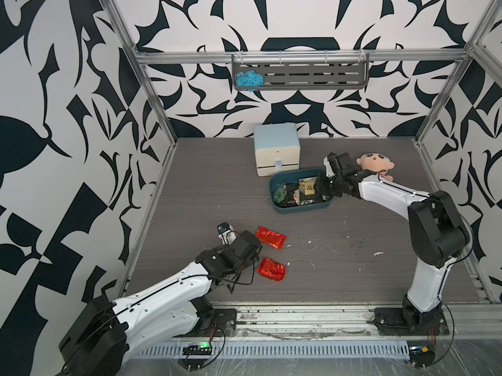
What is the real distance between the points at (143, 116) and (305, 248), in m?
0.800
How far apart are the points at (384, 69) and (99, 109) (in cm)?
98.8
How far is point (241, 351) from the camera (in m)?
0.714
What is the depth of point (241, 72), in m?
0.941
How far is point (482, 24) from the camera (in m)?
0.850
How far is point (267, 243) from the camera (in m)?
0.894
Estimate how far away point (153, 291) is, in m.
0.489
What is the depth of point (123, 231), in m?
0.906
